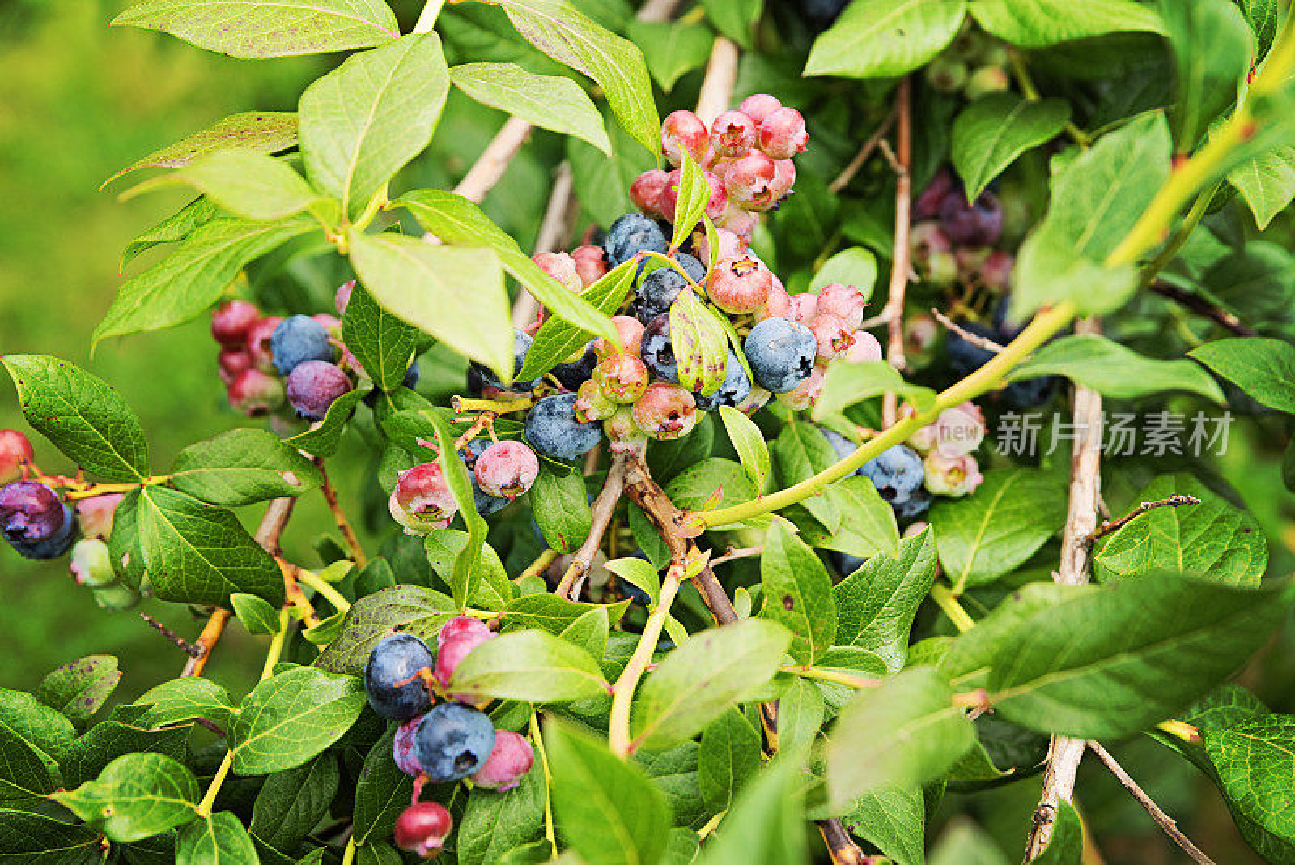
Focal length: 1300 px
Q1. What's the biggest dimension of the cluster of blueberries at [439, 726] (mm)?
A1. Approx. 37mm

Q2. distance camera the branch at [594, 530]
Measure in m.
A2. Approx. 0.271m

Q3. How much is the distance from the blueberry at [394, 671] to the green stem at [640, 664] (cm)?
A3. Approx. 4.3cm

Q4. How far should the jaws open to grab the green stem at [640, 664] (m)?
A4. Approx. 0.003m

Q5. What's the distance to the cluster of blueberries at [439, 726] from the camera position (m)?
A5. Approx. 0.222m

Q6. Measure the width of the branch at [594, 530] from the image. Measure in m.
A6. Approx. 0.003m

